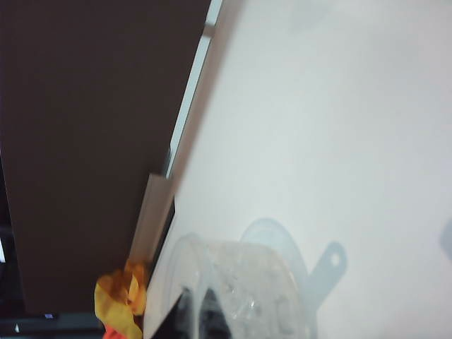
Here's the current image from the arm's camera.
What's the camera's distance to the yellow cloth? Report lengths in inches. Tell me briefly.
Looking through the camera, the yellow cloth is about 35.8 inches away.
